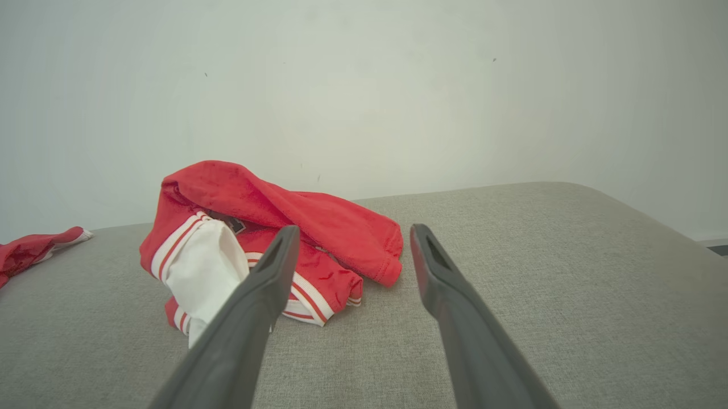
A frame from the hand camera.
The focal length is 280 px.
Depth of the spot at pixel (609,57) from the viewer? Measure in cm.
Roughly 51.4 centimeters
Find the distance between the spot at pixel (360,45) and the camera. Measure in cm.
Roughly 52.5 centimeters
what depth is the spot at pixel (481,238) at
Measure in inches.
Roughly 12.7 inches
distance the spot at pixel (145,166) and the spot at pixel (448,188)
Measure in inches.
Roughly 28.0 inches
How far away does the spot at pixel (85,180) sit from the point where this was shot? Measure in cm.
Roughly 65.6 centimeters
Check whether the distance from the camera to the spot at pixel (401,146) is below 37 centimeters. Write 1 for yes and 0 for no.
0
